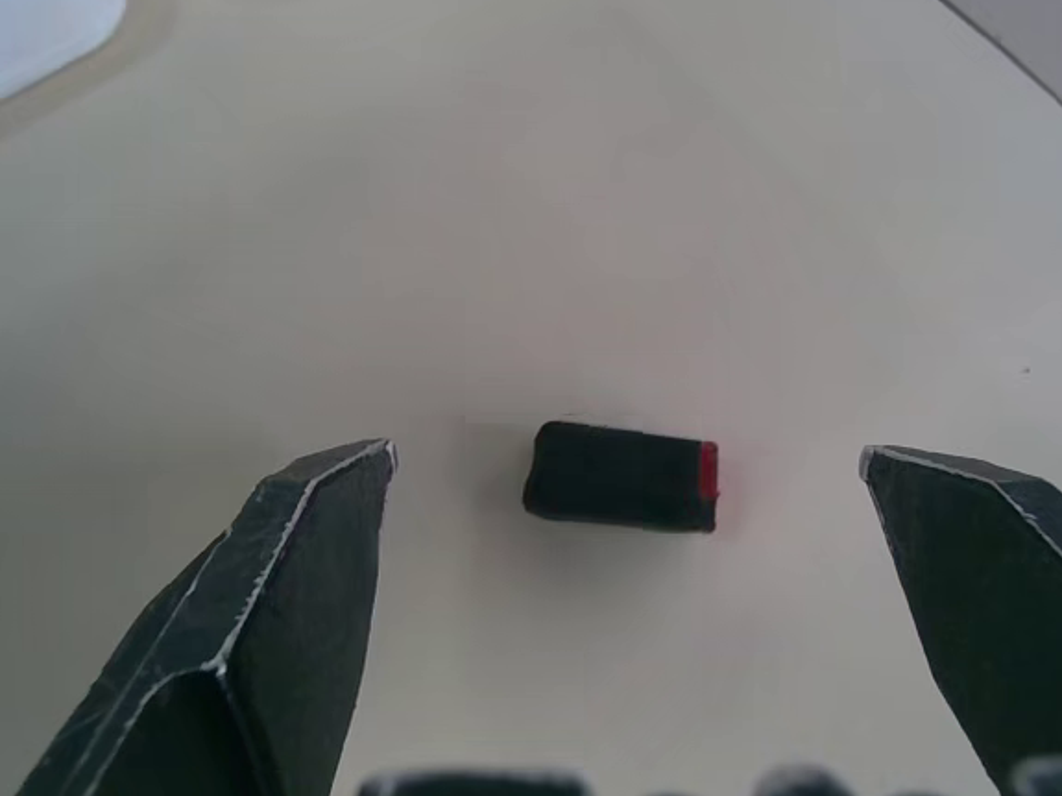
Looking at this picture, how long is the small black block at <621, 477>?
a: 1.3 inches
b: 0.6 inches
a

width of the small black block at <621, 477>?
0.7 inches

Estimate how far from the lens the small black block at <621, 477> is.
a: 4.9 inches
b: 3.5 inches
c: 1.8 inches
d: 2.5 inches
a

